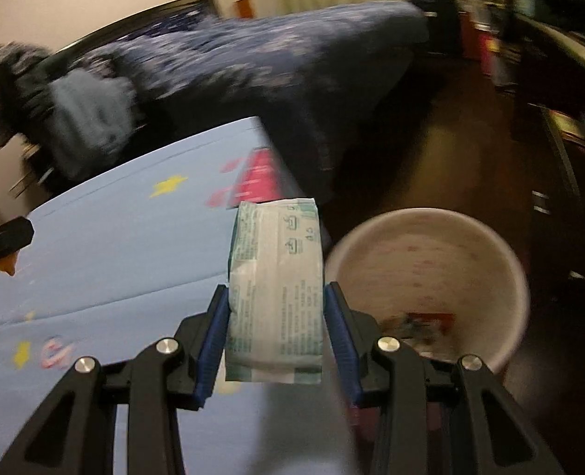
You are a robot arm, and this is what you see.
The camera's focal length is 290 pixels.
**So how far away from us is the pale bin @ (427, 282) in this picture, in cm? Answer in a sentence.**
It's about 40 cm away.

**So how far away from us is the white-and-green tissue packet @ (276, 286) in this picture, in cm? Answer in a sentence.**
It's about 12 cm away.

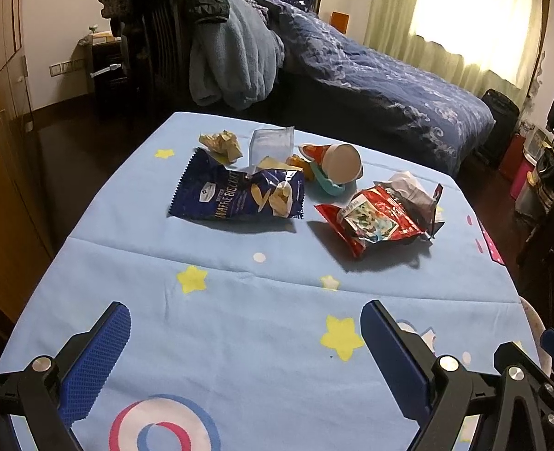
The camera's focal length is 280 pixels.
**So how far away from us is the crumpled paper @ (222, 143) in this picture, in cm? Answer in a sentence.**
It's about 36 cm away.

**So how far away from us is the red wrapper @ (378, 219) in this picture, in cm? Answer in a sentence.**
It's about 29 cm away.

